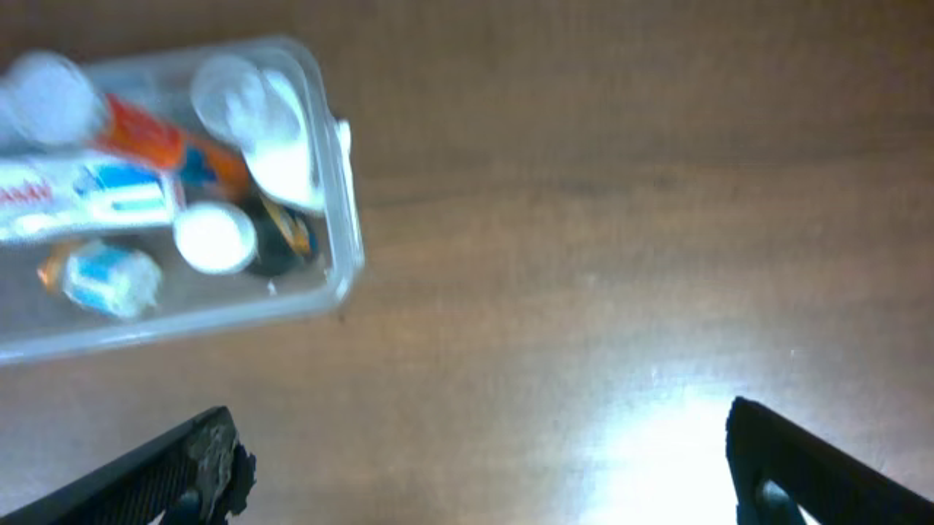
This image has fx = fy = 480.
Determine the left-right offset of the container at (x=206, y=301) from the fingertips. (in centimetres)

18.1 cm left

Along the tool's pointing axis, how far past the tip is the container at (x=206, y=301) (centimetres)?

About 21.5 cm

